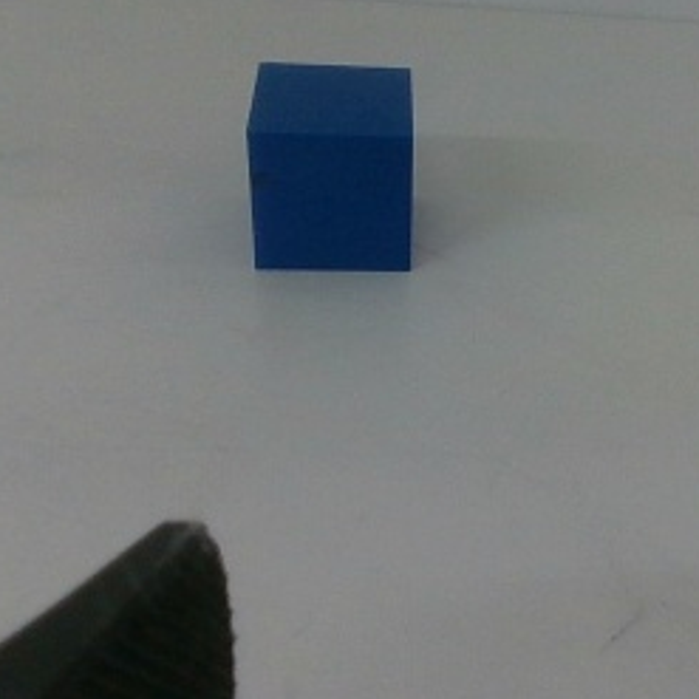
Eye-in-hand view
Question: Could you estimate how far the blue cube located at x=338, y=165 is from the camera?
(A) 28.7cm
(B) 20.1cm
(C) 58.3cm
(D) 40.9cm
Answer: D

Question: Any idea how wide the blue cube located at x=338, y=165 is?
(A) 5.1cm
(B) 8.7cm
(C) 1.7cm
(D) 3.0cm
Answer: A

